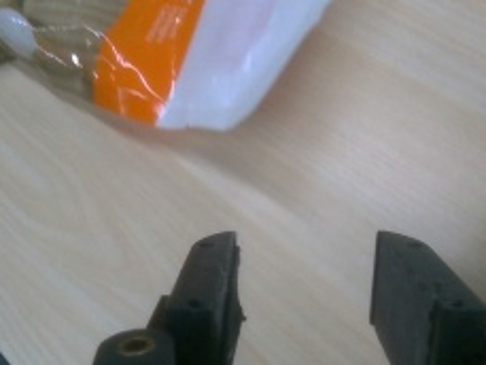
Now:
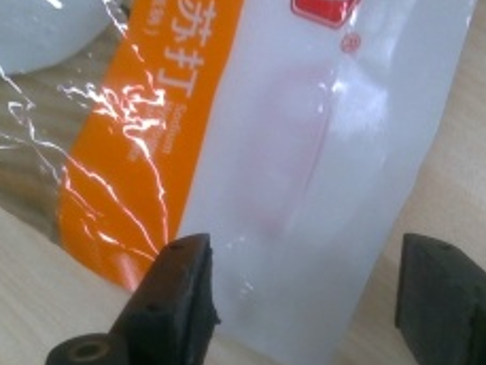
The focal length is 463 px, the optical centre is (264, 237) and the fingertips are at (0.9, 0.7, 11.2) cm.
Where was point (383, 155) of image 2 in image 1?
[307, 3]
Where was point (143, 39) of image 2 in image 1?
out of view
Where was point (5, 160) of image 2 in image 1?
[62, 38]
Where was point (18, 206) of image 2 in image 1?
[64, 77]
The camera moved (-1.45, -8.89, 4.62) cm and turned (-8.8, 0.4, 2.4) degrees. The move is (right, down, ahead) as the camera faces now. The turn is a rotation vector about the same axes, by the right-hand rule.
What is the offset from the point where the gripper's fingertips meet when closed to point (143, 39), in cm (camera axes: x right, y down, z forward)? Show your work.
In image 1: out of view, so can't triangulate
Estimated depth ≈ 13.1 cm
Right of the camera = (x - centre x) × depth / focal length = (143 - 264) × 13.1 / 463 = -3.4 cm
Down from the camera = (y - centre y) × depth / focal length = (39 - 237) × 13.1 / 463 = -5.6 cm
From the fingertips = (right, down, depth) - fingertips = (-3.4, -5.6, 13.1) - (0.9, 0.7, 11.2) = (-4.3, -6.3, 1.9) cm
Between the fingers? no
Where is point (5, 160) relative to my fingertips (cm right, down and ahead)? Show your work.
In image 1: (62, 38)
Lens distortion: small
With the camera's turn undone = (62, 38) rotated by (8.8, -0.4, -2.4) degrees = (31, -44)
Shift in y = -44 - 160 = -204 px
Pixels from centre = -44 - 237 = -281 px
Depth = (focal length × move down - pixels from centre × move ahead) / shift = (463 × (-8.89) - (-281) × 4.62) / (-204) = (-4116.07 - (-1298.22)) / (-204) = -2817.85 / (-204) = 13.8 cm
Right of the camera = (x - centre x) × depth / focal length = (5 - 264) × 13.8 / 463 = -7.7 cm
Down from the camera = (y - centre y) × depth / focal length = (160 - 237) × 13.8 / 463 = -2.3 cm
From the fingertips = (right, down, depth) - fingertips = (-7.7, -2.3, 13.8) - (0.9, 0.7, 11.2) = (-8.6, -3.0, 2.6) cm
Between the fingers? no
